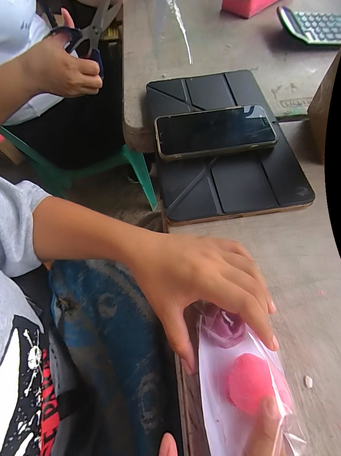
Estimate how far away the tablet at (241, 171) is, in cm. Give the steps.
Opposite edges: (162, 208), (311, 187)
Physical span ~ 21.7 cm
Span in pixels = sqrt((311 - 162)**2 + (208 - 187)**2) = 150 px
Focal length ~ 220 px
Distance = focal length * physical span / span in pixels = 220 * 21.7 / 150 = 31.8 cm
